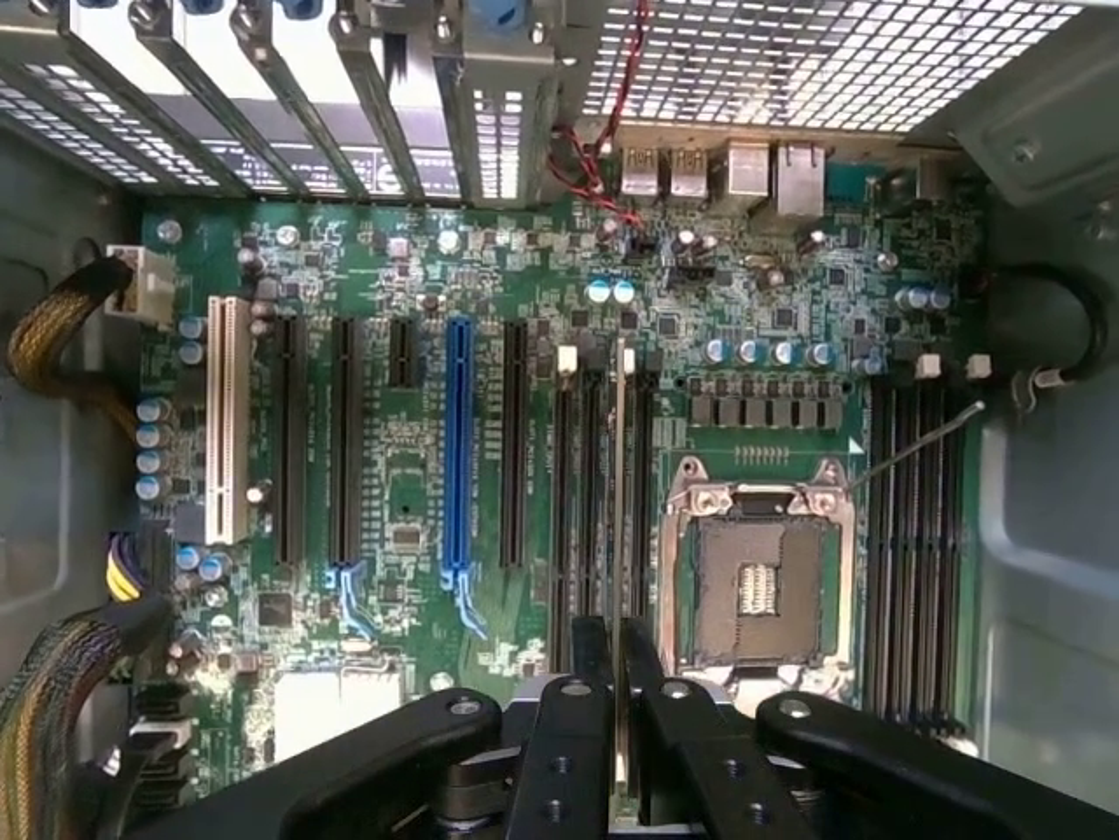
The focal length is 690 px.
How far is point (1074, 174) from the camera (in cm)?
19.6
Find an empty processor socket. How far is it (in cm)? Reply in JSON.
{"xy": [761, 580], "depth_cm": 26.7}
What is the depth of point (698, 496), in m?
0.260
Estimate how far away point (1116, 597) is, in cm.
21.5
